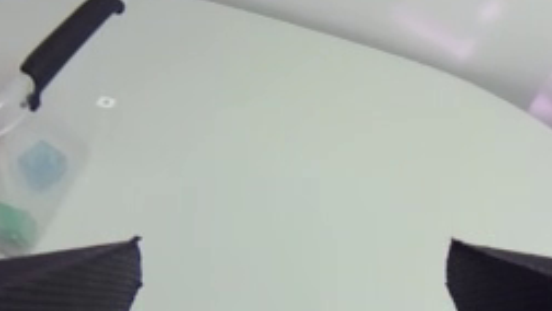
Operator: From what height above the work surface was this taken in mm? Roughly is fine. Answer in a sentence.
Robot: It's 348mm up.
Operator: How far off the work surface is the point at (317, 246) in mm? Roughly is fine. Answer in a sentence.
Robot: It's 0mm up.
